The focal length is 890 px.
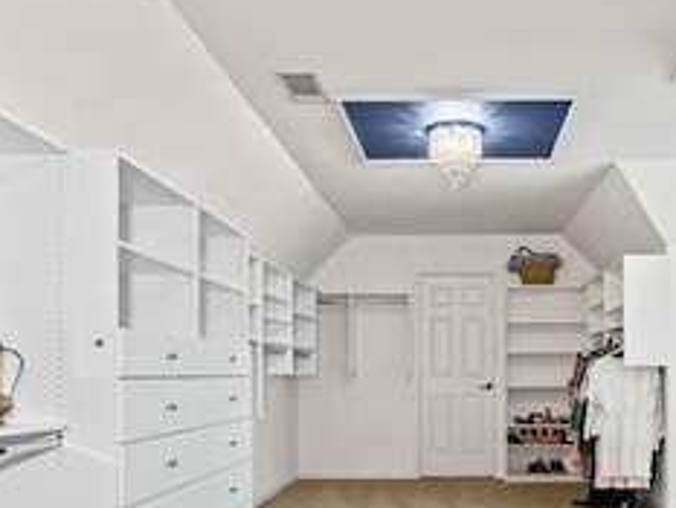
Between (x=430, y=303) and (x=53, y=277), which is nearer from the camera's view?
(x=53, y=277)

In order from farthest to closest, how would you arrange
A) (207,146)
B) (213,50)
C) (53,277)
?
(207,146), (213,50), (53,277)

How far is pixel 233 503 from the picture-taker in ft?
14.4

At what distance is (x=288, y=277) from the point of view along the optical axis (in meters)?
7.17

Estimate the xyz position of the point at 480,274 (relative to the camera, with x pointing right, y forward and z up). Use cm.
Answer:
(140, 853, -21)

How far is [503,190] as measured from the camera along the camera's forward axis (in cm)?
669

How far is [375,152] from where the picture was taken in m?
5.71

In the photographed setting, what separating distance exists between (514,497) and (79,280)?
4792 millimetres

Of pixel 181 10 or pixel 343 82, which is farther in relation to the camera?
pixel 343 82

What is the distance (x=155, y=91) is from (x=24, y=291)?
1.18 meters

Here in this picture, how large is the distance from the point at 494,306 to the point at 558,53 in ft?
15.8

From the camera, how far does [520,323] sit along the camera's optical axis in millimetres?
8449

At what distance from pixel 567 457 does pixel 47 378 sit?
613cm

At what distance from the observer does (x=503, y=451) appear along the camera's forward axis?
26.6ft

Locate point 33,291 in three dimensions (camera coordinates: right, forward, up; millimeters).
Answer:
(-1001, 3171, -145)

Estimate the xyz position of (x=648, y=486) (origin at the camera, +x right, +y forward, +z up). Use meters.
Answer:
(2.21, 5.95, -1.64)

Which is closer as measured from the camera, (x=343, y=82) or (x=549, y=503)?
(x=343, y=82)

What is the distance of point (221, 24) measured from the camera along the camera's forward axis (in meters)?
3.73

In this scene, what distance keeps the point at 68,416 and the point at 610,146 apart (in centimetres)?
365

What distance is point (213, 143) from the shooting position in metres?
4.86

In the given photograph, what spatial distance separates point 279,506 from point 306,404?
6.50 ft

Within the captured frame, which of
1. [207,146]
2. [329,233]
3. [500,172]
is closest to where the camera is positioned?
[207,146]

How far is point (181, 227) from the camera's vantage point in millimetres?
3964
